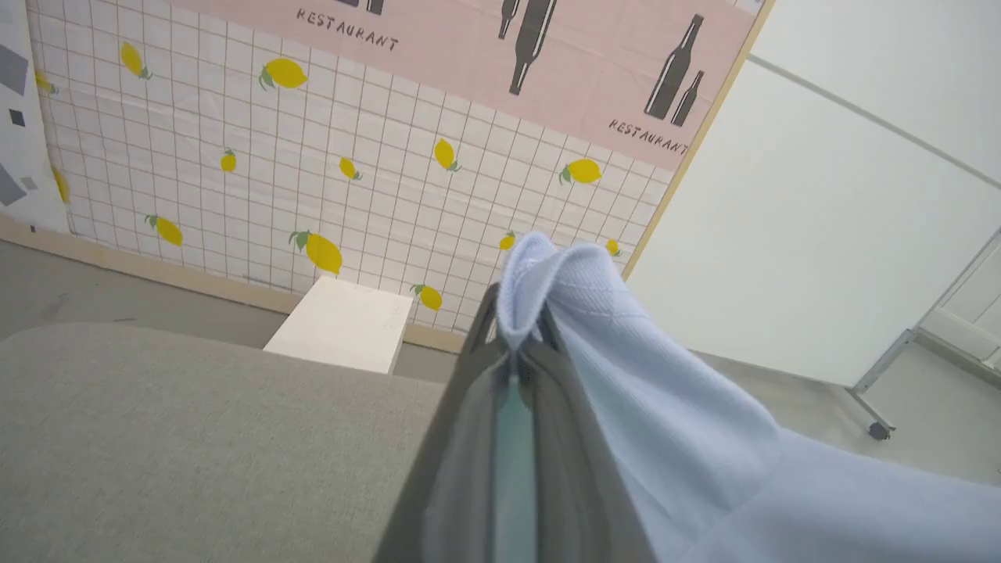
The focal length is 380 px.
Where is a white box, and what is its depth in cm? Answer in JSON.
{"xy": [339, 324], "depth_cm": 77.9}
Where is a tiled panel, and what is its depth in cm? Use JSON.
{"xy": [234, 155], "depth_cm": 74.6}
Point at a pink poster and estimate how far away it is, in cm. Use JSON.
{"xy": [563, 54], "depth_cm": 67.3}
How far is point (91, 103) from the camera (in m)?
0.689
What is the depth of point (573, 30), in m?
0.655
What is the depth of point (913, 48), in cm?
81.1
